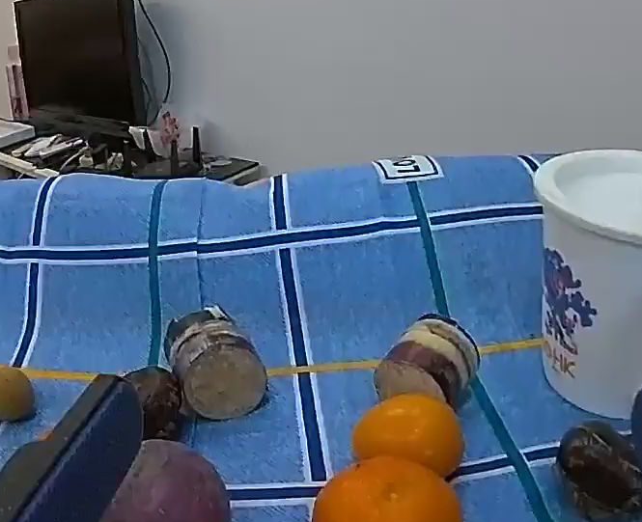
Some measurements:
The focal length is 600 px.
Is the point at [129, 55] farther from the camera than the point at [325, 40], or is it the other way around?
Answer:
the point at [129, 55]
how far away is the point at [596, 107] from the point at [297, 77]
Answer:
approximately 0.73 meters
Has the point at [596, 107] got more than 0.45 meters of space between it and the camera?
Answer:
yes
Tell me if the point at [302, 144] is nearer to the camera than 1 meter.
Answer:
no
I'd like to know the distance between the point at [325, 40] and the point at [127, 200].
Answer:
approximately 1.12 meters
The point at [127, 200] or the point at [178, 435], farther from camera?
Answer:
the point at [127, 200]
How far is the point at [129, 55] to the point at [178, 435]?
Answer:
approximately 1.62 meters
